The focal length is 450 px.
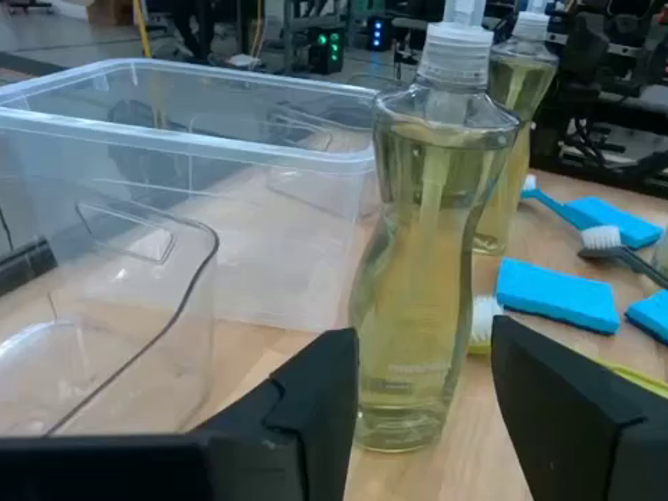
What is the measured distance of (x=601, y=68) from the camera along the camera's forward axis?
501mm

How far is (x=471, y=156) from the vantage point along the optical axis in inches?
6.79

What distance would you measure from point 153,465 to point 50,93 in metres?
0.372

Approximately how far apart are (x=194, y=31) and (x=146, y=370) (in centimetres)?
517.8

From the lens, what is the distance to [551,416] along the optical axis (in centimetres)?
7.1

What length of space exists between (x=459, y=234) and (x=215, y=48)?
512.6 cm

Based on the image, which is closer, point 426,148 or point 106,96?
point 426,148

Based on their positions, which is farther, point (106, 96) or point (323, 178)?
point (106, 96)

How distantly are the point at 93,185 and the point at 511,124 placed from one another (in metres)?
0.260

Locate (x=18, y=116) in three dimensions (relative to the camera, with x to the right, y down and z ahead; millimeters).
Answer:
(-178, -76, 273)

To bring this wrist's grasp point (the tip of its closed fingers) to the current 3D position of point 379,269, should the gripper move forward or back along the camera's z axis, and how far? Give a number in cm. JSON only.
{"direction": "forward", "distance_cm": 11.1}

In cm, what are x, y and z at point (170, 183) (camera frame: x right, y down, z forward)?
(-10.4, -4.3, 30.0)

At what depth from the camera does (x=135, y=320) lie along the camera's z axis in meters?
0.351

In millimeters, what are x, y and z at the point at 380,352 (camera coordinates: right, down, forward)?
(25, 53, 233)

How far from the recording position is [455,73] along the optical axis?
0.549 feet

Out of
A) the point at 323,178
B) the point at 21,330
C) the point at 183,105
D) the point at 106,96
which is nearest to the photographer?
the point at 323,178

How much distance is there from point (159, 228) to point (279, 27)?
16.583 ft

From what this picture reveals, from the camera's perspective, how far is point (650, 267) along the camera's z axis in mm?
416

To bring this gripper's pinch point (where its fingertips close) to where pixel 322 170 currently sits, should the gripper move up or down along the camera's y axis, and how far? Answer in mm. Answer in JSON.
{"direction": "up", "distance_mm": 65}

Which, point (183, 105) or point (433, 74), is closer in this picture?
point (433, 74)

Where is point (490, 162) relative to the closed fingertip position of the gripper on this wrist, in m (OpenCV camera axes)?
(0.042, -0.056, 0.069)

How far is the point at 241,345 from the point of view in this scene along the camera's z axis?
0.333m

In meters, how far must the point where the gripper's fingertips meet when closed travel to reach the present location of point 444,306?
0.113

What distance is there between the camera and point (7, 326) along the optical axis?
33.8 cm

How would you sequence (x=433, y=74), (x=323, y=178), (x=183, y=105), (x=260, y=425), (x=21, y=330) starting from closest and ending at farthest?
(x=260, y=425) → (x=433, y=74) → (x=323, y=178) → (x=21, y=330) → (x=183, y=105)

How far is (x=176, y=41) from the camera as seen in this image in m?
5.101

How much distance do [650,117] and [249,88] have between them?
91.7 centimetres
